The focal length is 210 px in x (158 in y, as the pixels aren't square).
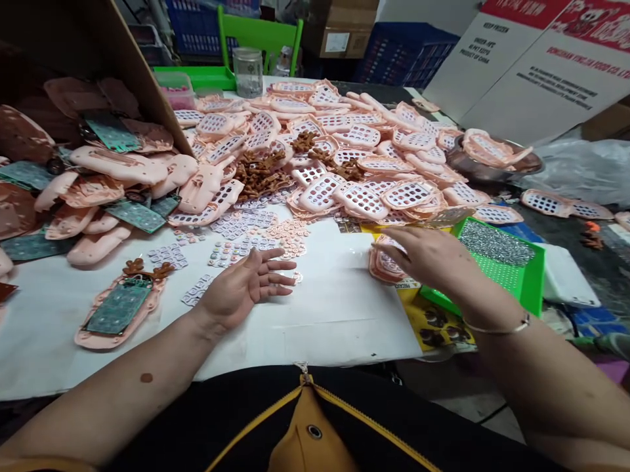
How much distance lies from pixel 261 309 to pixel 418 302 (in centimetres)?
24.3

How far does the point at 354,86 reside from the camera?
79.9cm

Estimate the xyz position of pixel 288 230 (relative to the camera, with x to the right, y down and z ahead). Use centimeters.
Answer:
(-5.1, -1.4, 37.6)

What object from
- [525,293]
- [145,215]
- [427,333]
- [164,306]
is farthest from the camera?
[525,293]

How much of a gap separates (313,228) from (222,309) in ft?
0.775

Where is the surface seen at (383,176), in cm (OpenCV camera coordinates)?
(13.6, -16.1, 44.4)

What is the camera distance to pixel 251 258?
0.737 ft

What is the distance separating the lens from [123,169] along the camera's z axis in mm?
270

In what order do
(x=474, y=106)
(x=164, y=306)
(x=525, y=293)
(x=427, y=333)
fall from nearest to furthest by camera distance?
(x=164, y=306) → (x=427, y=333) → (x=525, y=293) → (x=474, y=106)

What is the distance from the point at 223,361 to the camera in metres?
0.248

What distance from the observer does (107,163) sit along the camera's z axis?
259 millimetres

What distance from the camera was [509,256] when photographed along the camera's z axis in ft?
1.422

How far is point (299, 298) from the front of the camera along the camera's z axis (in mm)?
311

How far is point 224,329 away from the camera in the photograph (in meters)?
0.228

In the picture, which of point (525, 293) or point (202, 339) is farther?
point (525, 293)

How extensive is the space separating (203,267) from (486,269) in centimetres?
49.0

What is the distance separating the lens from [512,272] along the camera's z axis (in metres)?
0.427

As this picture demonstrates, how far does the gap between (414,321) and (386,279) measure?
0.085 m

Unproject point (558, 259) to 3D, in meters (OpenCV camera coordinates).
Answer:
(0.442, 0.058, 0.448)

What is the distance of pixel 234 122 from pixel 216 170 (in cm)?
17.3

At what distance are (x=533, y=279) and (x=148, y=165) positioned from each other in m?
0.674

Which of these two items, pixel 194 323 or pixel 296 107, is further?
pixel 296 107

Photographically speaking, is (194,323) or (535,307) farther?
(535,307)
